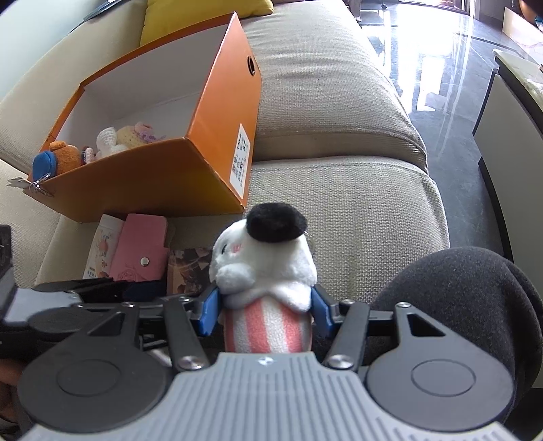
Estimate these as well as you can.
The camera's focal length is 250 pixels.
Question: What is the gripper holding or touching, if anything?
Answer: A pink and white plush toy with a black top.

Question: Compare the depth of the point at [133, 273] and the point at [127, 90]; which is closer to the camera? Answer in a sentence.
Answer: Looking at the point at [133, 273] and the point at [127, 90], what sits nearer the lens is the point at [133, 273].

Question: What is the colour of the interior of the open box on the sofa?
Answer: The interior of the box is white.

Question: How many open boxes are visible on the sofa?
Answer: There is one open box on the sofa.

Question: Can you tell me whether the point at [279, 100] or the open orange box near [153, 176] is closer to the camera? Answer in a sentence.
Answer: Of the point at [279, 100] and the open orange box near [153, 176], the lower depth value goes to the open orange box near [153, 176].

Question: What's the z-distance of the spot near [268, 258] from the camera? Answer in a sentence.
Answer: The distance from the camera to the spot near [268, 258] comes out to 11.3 cm.

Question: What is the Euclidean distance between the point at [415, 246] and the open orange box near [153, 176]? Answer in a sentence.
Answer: The straight-line distance between the point at [415, 246] and the open orange box near [153, 176] is 24.0 cm.

